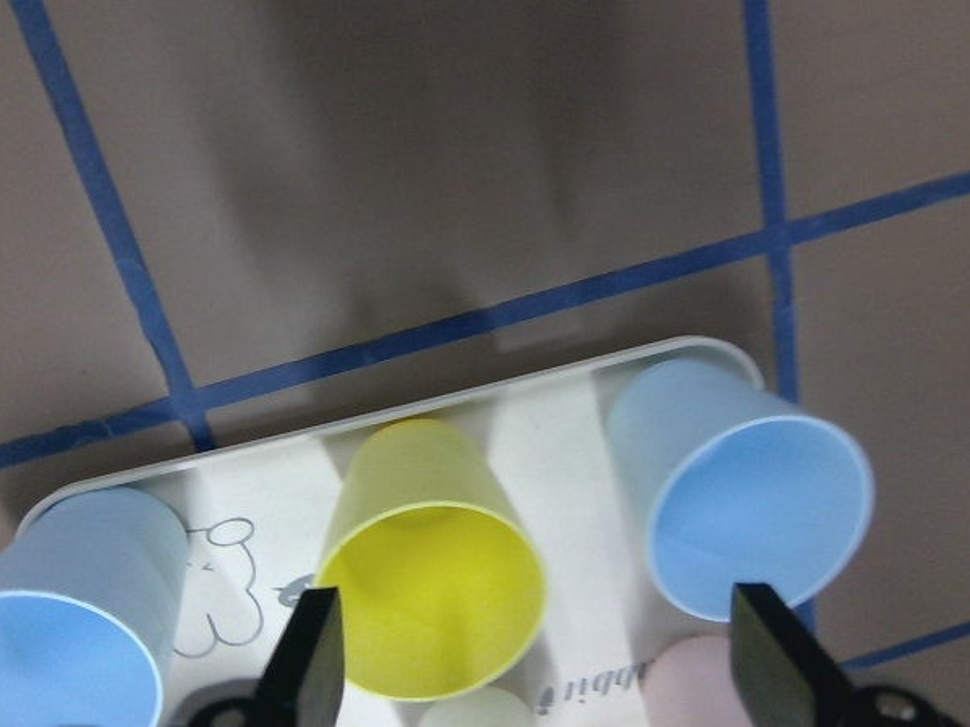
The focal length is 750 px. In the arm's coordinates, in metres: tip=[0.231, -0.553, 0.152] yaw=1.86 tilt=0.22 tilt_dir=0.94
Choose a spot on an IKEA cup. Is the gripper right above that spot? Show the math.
IKEA cup: at (433, 598)
Where the gripper would land: (457, 379)
Gap right in the image ≈ -0.017 m
Gap up in the image ≈ -0.067 m
Image right, in the arm's axes = (cos(yaw), sin(yaw)) = (cos(1.86), sin(1.86)) = (-0.285, 0.958)
Image up, in the arm's axes = (-sin(yaw), cos(yaw)) = (-0.958, -0.285)
Move = gap right * image right + gap up * image up = -0.017 * (-0.285, 0.958) + (-0.067) * (-0.958, -0.285) = (0.069, 0.003) m
Target = tip + move = (0.231, -0.553) + (0.069, 0.003) = (0.300, -0.550) m
Length of the move = sqrt(0.069^2 + 0.003^2) = 0.069 m
Lined up (within 0.02 m)? 0.069 >= 0.02, so no
